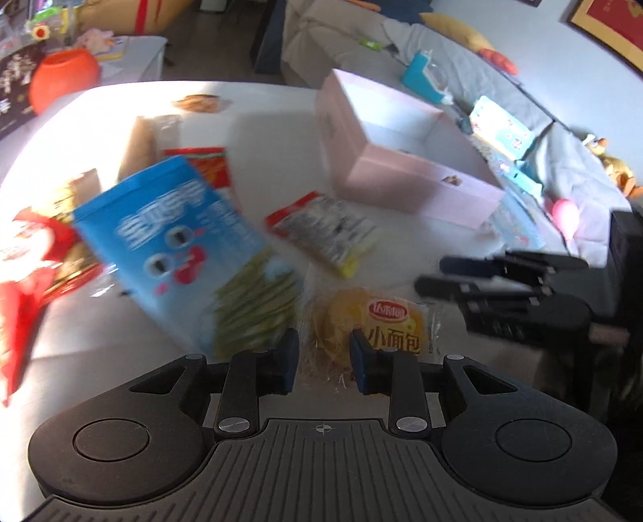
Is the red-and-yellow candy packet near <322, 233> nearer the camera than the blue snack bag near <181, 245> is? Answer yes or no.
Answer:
no
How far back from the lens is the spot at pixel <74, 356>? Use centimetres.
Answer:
Around 12.1 cm.
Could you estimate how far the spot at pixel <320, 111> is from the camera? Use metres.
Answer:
It's 0.352 m away.
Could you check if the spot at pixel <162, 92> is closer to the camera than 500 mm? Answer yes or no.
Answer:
yes
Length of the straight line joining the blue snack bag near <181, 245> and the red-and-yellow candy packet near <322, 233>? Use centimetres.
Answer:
It's about 12.1 cm.
